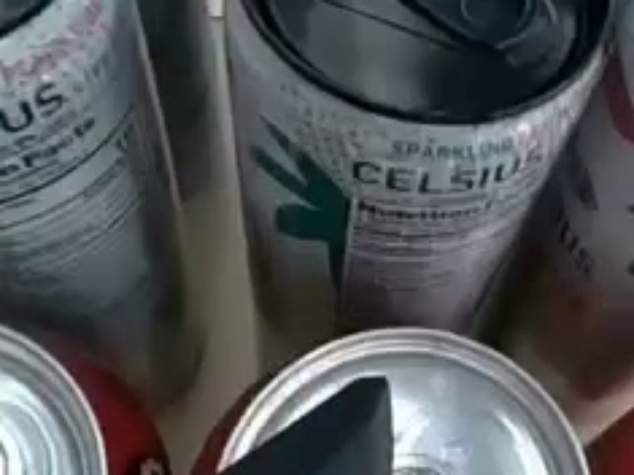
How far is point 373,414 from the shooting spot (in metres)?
0.095

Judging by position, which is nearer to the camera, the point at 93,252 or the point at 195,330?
the point at 93,252

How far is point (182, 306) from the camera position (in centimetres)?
22.1

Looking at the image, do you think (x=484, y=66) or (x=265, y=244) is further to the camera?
(x=265, y=244)

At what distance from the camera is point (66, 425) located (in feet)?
0.431

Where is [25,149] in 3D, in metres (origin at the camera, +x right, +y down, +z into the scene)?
(-0.038, -0.012, 0.132)

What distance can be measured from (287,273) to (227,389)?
97 mm

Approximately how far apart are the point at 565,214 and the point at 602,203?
17 mm

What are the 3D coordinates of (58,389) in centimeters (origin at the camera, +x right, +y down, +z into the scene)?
(-3.5, 2.1, 13.3)

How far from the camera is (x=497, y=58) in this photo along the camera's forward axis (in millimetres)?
119

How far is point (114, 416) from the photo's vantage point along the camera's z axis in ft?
0.447

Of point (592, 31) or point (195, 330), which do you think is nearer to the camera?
point (592, 31)

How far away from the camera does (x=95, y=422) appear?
0.430 feet

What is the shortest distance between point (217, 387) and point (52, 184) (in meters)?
0.128

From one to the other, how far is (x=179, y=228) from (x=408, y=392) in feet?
0.287

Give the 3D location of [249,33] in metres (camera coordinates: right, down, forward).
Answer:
(-0.008, -0.027, 0.120)

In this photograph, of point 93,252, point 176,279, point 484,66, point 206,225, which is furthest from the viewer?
point 206,225

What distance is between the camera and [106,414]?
0.442ft

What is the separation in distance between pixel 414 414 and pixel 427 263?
29 mm

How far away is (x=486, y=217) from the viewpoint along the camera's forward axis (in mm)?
137

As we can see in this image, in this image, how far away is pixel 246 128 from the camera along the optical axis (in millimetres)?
138

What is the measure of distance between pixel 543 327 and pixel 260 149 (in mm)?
92

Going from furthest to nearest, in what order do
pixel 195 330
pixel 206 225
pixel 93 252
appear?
1. pixel 206 225
2. pixel 195 330
3. pixel 93 252
